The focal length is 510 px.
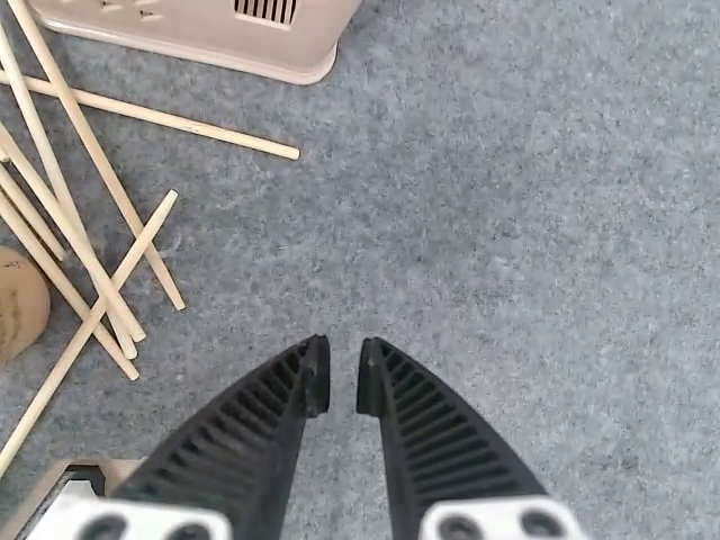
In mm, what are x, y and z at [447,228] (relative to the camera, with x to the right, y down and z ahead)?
(42, -23, 284)

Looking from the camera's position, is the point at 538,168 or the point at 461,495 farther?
the point at 538,168

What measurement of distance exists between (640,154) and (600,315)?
0.102 metres

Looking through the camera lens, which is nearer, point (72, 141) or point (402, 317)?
point (72, 141)

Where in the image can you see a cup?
(17, 305)

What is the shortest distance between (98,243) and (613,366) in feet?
0.978

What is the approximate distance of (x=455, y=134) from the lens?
0.282m

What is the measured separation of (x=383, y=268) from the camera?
27.5 cm

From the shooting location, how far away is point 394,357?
0.408 feet

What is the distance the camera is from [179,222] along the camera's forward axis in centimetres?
24.8

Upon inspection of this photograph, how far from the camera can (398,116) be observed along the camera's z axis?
27.4 cm

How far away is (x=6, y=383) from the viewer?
0.233 meters

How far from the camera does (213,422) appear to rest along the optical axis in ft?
0.318

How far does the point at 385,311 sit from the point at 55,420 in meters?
0.168

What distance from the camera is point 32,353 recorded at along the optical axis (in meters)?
0.235

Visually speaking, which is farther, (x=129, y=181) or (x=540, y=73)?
(x=540, y=73)

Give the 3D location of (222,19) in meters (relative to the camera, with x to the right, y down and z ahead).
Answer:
(-0.060, -0.100, 0.204)

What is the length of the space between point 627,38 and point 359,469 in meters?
0.298
